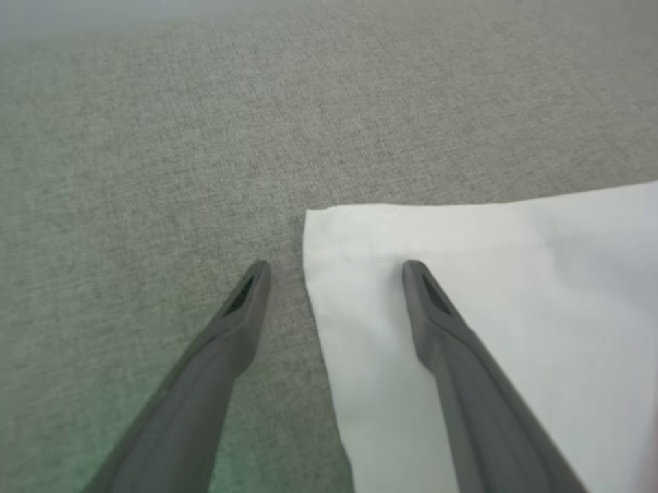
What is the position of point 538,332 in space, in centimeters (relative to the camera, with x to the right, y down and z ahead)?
(6.3, 2.6, 10.1)

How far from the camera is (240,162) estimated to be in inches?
4.29

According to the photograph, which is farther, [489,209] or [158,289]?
[489,209]

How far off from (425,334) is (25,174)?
12.5 centimetres

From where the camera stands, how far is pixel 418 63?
14.1cm

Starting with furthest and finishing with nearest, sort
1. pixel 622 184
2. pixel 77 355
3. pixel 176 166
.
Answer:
pixel 622 184, pixel 176 166, pixel 77 355

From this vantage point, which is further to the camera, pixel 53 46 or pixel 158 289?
pixel 53 46

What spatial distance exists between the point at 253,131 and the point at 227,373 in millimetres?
79

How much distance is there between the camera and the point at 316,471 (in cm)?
8.3

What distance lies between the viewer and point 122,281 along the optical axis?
91 mm

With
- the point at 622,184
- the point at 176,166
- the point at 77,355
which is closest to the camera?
the point at 77,355

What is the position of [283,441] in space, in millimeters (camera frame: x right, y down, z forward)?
(-11, 49, 84)

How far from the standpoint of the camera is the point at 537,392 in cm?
9.4

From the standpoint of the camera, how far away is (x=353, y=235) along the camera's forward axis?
106mm

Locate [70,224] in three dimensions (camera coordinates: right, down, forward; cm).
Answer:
(-7.5, -0.6, 9.5)

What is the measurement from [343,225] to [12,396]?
3.79 inches

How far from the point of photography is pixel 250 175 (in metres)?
0.108

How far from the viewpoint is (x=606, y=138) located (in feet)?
0.458

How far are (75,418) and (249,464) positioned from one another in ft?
0.142

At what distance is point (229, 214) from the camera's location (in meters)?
0.102

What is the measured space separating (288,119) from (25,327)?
99mm

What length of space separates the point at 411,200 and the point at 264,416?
79 millimetres
